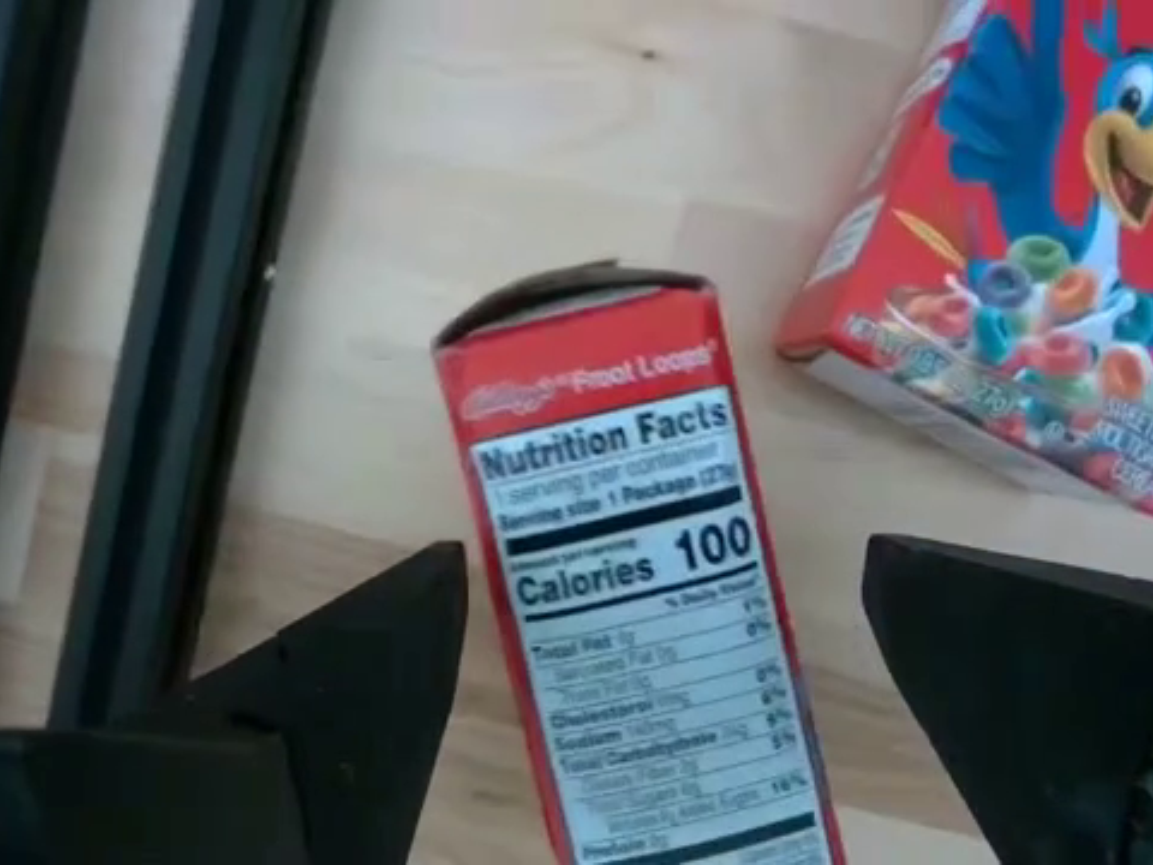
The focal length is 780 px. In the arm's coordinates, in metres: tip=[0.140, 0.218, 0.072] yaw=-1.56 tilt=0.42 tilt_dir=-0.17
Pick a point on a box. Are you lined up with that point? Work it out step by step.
Box: at (587, 368)
Going straight down, the gripper lands at: (659, 574)
Offset right in the picture ≈ -0.010 m
Offset up in the picture ≈ 0.030 m
Picture right, in the arm's axes = (cos(yaw), sin(yaw)) = (cos(-1.56), sin(-1.56)) = (0.011, -1.000)
Picture up, in the arm's axes = (-sin(yaw), cos(yaw)) = (1.000, 0.011)
Move = offset right × picture right + offset up × picture up = -0.010 × (0.011, -1.000) + 0.030 × (1.000, 0.011) = (0.030, 0.010) m
New position = tip + move = (0.140, 0.218) + (0.030, 0.010) = (0.170, 0.228) m
Distance to move = √(0.030² + 0.010²) = 0.032 m
Lined up (within 0.02 m)? 0.032 ≥ 0.02, so no
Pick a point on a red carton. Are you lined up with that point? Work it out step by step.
Red carton: at (1077, 241)
Going straight down, the gripper lands at: (659, 574)
Offset right in the picture ≈ 0.085 m
Offset up in the picture ≈ 0.059 m
Picture right, in the arm's axes = (cos(yaw), sin(yaw)) = (cos(-1.56), sin(-1.56)) = (0.011, -1.000)
Picture up, in the arm's axes = (-sin(yaw), cos(yaw)) = (1.000, 0.011)
Move = offset right × picture right + offset up × picture up = 0.085 × (0.011, -1.000) + 0.059 × (1.000, 0.011) = (0.060, -0.084) m
New position = tip + move = (0.140, 0.218) + (0.060, -0.084) = (0.200, 0.134) m
Distance to move = √(0.060² + (-0.084)²) = 0.103 m
Lined up (within 0.02 m)? 0.103 ≥ 0.02, so no
